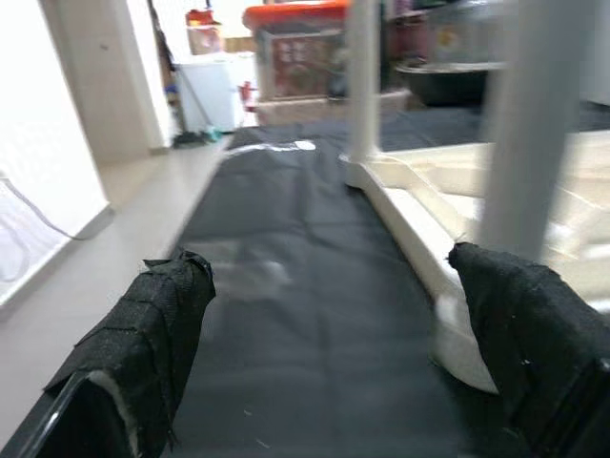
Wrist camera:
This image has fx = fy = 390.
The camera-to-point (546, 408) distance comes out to 0.067 m.
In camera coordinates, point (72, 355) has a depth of 0.063 m.
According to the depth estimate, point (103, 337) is 0.066 m from the camera.
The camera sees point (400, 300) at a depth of 0.306 m.
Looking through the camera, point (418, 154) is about 0.521 m away.
